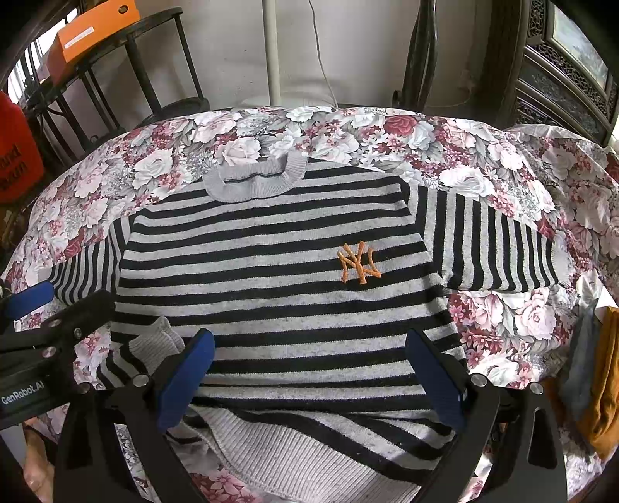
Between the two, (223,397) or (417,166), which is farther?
(417,166)

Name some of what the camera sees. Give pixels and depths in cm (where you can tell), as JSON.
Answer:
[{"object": "sweater", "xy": [270, 271], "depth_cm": 26.0}, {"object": "floral cloth", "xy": [483, 166], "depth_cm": 30.6}, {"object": "orange NY logo", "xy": [357, 263], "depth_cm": 25.8}, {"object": "orange box", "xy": [92, 30]}]

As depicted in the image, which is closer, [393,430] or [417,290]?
[393,430]

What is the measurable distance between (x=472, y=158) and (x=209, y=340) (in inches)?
17.56

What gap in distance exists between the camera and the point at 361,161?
333mm

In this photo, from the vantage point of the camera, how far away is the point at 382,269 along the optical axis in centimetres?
25.0

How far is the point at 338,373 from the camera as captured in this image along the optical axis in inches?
7.90

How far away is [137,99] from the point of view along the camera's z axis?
670 millimetres

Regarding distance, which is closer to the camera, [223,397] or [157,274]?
[223,397]

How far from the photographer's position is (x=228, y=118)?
38.9 cm

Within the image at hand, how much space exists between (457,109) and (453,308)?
0.849 meters

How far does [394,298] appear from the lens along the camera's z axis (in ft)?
0.766

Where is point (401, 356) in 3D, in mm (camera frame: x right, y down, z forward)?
(87, 91, 203)

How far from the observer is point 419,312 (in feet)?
0.730

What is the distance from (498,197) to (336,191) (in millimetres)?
270

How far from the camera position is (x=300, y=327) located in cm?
22.6

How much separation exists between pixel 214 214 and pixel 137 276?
0.140 m

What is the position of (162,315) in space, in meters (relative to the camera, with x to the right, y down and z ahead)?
(-0.174, 0.063, 0.236)
